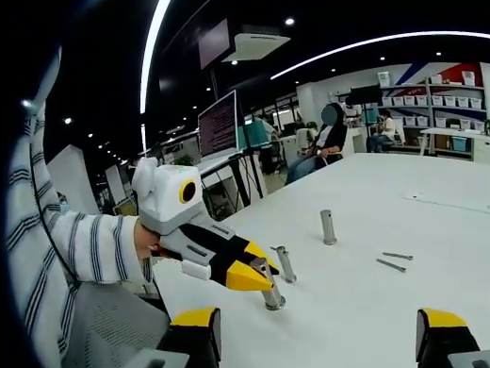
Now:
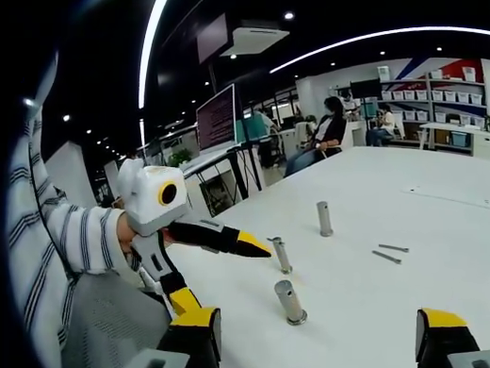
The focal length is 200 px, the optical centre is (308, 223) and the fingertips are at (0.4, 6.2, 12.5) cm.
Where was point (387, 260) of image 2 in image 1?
[391, 268]
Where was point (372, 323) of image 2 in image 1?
[376, 330]
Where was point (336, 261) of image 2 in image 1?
[340, 270]
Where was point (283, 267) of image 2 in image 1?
[287, 276]
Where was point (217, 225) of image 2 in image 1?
[227, 232]
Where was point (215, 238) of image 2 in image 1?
[223, 246]
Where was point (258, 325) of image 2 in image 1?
[260, 329]
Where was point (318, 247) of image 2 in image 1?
[322, 256]
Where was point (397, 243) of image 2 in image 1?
[401, 251]
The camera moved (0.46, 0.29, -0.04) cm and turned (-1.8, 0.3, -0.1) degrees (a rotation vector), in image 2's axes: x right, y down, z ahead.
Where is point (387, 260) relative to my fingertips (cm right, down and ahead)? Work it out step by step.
In image 1: (391, 268)
Lens distortion: small
Corrected for the turn = (391, 268) rotated by (1.8, -0.3, 0.1) degrees = (389, 261)
Shift in x = 389 − 387 = 2 px, too small to triangulate
Estimated depth ≈ 29.1 cm
Right of the camera ≈ 12.2 cm
Down from the camera ≈ 5.7 cm
From the fingertips = (right, down, depth) − fingertips = (12.2, 5.7, 29.1) − (0.4, 6.2, 12.5) = (11.8, -0.5, 16.6) cm
Would closing now pinch that exact spot? no
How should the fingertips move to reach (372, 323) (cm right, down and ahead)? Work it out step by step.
In image 1: (376, 330)
Lens distortion: too large to triangulate
Estimated depth ≈ 20.7 cm
Right of the camera ≈ 7.6 cm
Down from the camera ≈ 11.7 cm
From the fingertips = (right, down, depth) − fingertips = (7.6, 11.7, 20.7) − (0.4, 6.2, 12.5) = (7.2, 5.5, 8.2) cm
Would closing now pinch that exact spot? no
